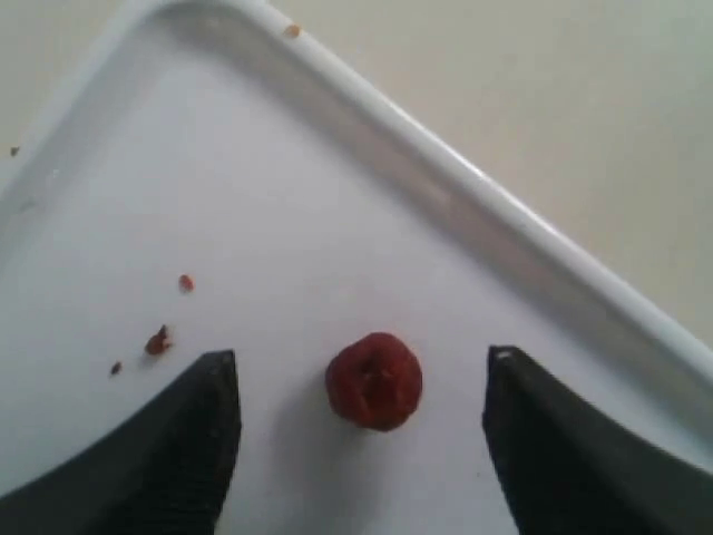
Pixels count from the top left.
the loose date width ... 2.4 centimetres
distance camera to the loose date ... 13.6 centimetres
